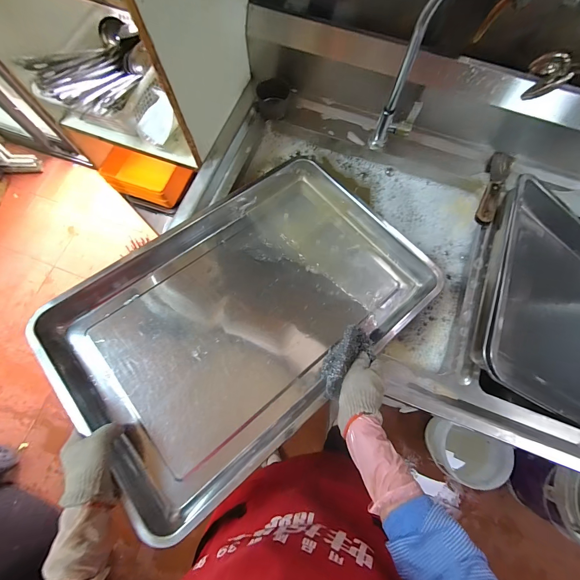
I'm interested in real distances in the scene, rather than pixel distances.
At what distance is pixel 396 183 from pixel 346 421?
0.527 m

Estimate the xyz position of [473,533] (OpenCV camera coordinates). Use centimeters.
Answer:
(64.6, 85.7, 104.1)

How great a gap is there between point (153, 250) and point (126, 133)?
12.06 inches

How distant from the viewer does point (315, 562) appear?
10.73 inches

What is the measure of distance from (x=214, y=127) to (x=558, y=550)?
5.549 feet

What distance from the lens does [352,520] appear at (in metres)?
0.371

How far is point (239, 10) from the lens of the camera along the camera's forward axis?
54.9 centimetres

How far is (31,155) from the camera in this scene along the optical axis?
147.6 centimetres

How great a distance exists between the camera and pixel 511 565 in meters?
1.008

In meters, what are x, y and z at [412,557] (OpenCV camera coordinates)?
(0.118, 0.257, 0.285)

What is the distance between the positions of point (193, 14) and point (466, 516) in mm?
1575

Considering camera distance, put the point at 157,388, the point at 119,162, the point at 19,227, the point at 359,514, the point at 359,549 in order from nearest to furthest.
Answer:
1. the point at 359,549
2. the point at 359,514
3. the point at 157,388
4. the point at 119,162
5. the point at 19,227

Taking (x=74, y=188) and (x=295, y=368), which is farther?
(x=74, y=188)

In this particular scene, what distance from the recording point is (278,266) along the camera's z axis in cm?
57.1

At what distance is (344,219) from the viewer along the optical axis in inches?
24.11

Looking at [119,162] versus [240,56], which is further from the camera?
[119,162]

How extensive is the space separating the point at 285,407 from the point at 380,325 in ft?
0.698

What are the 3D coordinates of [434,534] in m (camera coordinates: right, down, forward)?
(0.138, 0.234, 0.283)

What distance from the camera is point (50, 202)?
149.6cm

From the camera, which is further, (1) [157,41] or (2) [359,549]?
(1) [157,41]

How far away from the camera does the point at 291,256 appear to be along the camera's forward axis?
22.68 inches

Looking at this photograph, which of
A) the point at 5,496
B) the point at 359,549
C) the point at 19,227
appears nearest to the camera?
the point at 359,549

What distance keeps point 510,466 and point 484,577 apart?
0.938 meters
